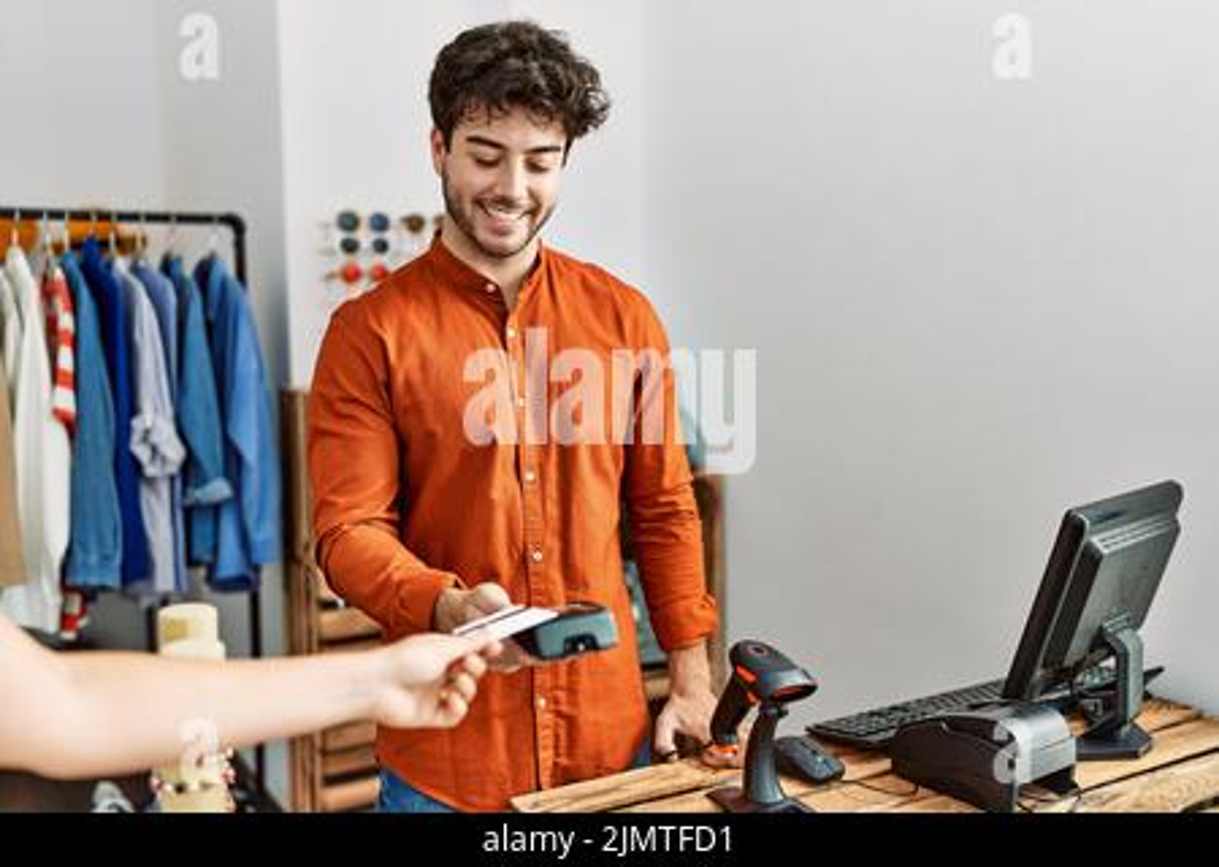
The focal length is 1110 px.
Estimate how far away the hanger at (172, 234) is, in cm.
283.6
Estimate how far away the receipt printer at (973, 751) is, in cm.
117.1
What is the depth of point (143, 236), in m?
2.527
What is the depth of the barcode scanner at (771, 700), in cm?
113.1
